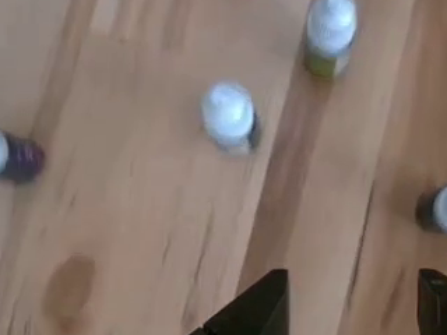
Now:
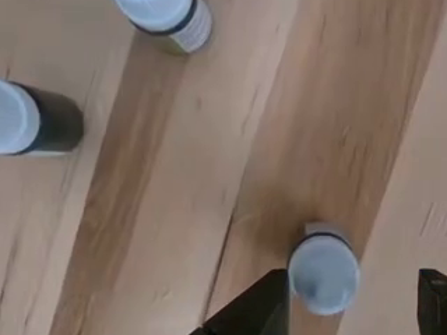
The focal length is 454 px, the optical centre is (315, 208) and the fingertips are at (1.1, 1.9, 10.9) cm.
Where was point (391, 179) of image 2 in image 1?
out of view
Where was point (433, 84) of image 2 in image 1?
out of view
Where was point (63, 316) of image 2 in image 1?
[245, 279]
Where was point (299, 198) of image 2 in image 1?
[419, 174]
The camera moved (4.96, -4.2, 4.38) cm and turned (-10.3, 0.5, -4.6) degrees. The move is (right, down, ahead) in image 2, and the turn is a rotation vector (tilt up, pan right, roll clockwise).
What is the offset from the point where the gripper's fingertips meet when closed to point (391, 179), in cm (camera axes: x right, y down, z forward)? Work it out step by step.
In image 1: out of view, so can't triangulate
Depth ~ 14.3 cm
Right of the camera = (x - centre x) * depth / focal length = (391 - 315) * 14.3 / 454 = 2.4 cm
Down from the camera = (y - centre y) * depth / focal length = (179 - 208) * 14.3 / 454 = -0.9 cm
From the fingertips = (right, down, depth) - fingertips = (2.4, -0.9, 14.3) - (1.1, 1.9, 10.9) = (1.3, -2.8, 3.4) cm
Would closing now pinch that exact spot? no
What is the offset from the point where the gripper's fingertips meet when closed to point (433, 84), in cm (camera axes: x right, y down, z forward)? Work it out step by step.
In image 1: out of view, so can't triangulate
Depth ~ 14.0 cm
Right of the camera = (x - centre x) * depth / focal length = (433 - 315) * 14.0 / 454 = 3.6 cm
Down from the camera = (y - centre y) * depth / focal length = (84 - 208) * 14.0 / 454 = -3.8 cm
From the fingertips = (right, down, depth) - fingertips = (3.6, -3.8, 14.0) - (1.1, 1.9, 10.9) = (2.5, -5.7, 3.1) cm
Would closing now pinch that exact spot? no
